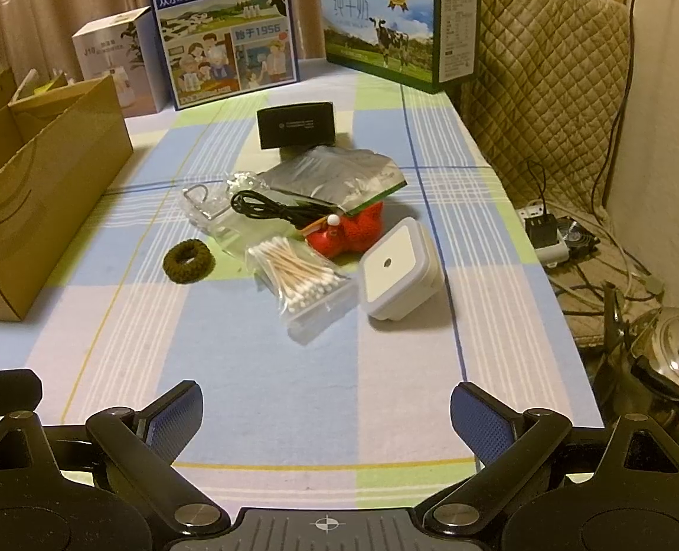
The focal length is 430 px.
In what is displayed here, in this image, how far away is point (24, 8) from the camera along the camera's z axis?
1.28 metres

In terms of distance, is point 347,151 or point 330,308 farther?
point 347,151

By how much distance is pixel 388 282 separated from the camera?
316 mm

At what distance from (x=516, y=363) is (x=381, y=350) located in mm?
101

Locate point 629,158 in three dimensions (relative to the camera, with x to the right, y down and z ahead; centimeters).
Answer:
(66.2, -26.8, 82.3)

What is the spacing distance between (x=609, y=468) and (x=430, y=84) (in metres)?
0.68

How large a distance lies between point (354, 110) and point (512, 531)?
64.4 centimetres

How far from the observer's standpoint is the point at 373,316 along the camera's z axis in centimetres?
32.2

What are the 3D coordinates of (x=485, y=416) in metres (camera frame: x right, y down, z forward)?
(0.036, 0.034, 0.100)

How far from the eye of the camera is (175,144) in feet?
1.95

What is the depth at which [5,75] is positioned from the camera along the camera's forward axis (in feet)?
3.68

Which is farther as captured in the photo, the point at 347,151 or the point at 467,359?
the point at 347,151

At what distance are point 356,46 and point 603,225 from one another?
67.2 cm

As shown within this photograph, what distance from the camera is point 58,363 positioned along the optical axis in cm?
32.1

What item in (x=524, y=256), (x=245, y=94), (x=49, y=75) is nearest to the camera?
(x=524, y=256)

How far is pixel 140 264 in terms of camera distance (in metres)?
0.41

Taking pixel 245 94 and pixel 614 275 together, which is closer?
pixel 245 94

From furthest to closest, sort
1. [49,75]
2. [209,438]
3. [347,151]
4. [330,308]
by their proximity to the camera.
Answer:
[49,75], [347,151], [330,308], [209,438]

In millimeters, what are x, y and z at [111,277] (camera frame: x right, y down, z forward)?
(-225, 2, 397)

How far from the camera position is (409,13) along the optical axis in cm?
59.2

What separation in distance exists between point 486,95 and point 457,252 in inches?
22.13

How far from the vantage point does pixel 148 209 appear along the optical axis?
479 mm

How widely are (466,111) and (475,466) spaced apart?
2.449 feet
